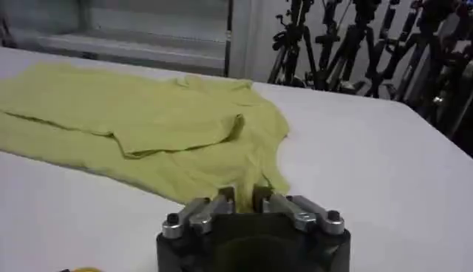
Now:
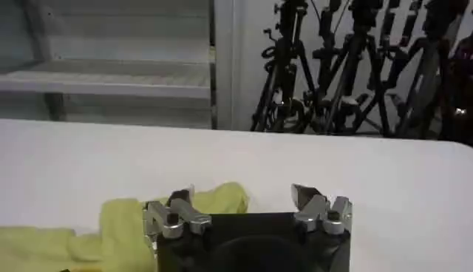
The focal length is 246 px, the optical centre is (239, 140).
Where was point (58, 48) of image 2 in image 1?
[99, 18]
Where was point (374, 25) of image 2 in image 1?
[372, 18]
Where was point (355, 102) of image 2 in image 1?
[352, 87]
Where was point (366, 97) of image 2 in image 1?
[363, 84]
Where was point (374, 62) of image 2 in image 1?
[371, 52]
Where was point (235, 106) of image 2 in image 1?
hidden
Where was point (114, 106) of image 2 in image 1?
hidden
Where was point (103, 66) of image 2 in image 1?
[136, 37]
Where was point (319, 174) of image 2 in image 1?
[286, 103]
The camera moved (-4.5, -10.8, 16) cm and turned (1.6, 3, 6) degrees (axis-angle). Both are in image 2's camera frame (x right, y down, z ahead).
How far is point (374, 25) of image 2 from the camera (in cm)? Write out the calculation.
Match in image 1: (372, 18)
Lens distortion: small
Without the rotation = (372, 18) rotated by (-1.6, -3, -6) degrees = (342, 17)
Shift in x = 342 - 374 = -32 px
Pixels from centre = 342 - 239 = 103 px
Depth = (focal length * move right - pixels from centre * move ahead) / shift = (246 * (-4.5) - 103 * 16) / (-32) = (-1107 - 1648) / (-32) = -2755 / (-32) = 86.1 cm
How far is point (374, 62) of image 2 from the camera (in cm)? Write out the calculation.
Match in image 1: (371, 52)
Lens distortion: small
Without the rotation = (371, 52) rotated by (-1.6, -3, -6) degrees = (345, 50)
Shift in x = 345 - 374 = -29 px
Pixels from centre = 345 - 239 = 106 px
Depth = (focal length * move right - pixels from centre * move ahead) / shift = (246 * (-4.5) - 106 * 16) / (-29) = (-1107 - 1696) / (-29) = -2803 / (-29) = 96.7 cm
